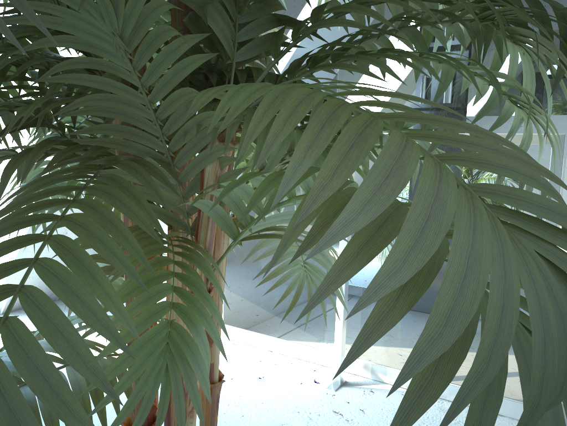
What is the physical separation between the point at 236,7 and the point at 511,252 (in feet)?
1.34

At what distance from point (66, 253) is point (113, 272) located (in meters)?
0.09

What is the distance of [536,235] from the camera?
0.64ft

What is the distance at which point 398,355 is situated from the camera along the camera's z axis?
1.70 metres

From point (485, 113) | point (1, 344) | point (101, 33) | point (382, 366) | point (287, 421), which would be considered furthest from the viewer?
point (1, 344)

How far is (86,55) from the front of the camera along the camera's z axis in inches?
21.3

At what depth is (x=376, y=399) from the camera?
1611 mm

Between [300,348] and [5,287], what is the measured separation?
1.65m

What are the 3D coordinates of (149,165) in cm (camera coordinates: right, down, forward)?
(-13, -5, 48)

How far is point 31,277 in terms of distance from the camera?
2.29m

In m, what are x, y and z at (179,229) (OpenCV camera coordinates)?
(-0.12, 0.02, 0.58)

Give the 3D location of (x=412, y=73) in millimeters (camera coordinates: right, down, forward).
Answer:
(422, -456, 1609)

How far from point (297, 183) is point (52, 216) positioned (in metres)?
0.23

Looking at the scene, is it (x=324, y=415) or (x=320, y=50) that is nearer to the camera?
(x=320, y=50)

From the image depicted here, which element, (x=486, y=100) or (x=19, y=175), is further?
(x=486, y=100)

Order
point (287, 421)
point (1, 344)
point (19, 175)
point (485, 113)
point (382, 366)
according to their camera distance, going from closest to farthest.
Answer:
point (19, 175) → point (485, 113) → point (287, 421) → point (382, 366) → point (1, 344)

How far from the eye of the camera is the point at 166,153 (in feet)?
1.58

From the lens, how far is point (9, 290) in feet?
1.10

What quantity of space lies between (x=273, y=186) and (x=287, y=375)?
1.57 m

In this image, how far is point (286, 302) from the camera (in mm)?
1927

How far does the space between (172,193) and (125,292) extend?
0.13m

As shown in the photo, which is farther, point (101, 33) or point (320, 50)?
point (320, 50)

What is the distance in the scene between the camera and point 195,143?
1.58 feet
